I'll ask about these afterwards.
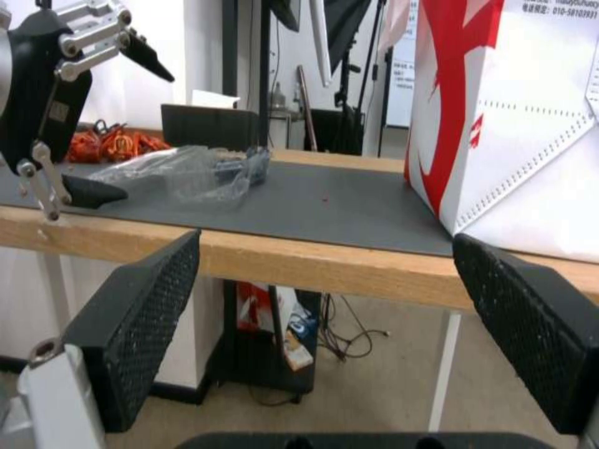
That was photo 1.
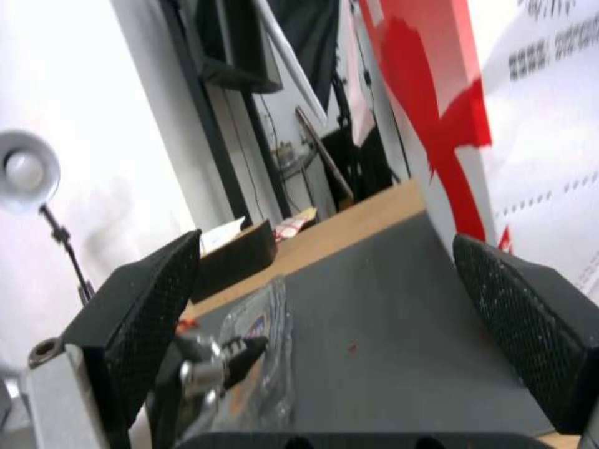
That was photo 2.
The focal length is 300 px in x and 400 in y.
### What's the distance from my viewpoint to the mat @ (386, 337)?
12.6 in

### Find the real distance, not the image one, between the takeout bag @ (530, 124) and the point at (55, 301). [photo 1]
50.5 in

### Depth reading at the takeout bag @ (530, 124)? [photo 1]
10.1 in

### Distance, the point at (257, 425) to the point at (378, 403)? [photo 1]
19.1 in

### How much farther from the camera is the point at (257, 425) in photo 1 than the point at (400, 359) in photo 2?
31.2 in

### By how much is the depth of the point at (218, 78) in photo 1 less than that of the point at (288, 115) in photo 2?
66.3 in

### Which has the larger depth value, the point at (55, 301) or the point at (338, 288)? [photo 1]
the point at (55, 301)

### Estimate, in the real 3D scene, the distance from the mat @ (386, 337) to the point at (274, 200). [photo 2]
47.4 in

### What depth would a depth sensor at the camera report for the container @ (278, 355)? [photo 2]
14.6 in

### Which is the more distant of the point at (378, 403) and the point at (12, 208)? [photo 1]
the point at (378, 403)

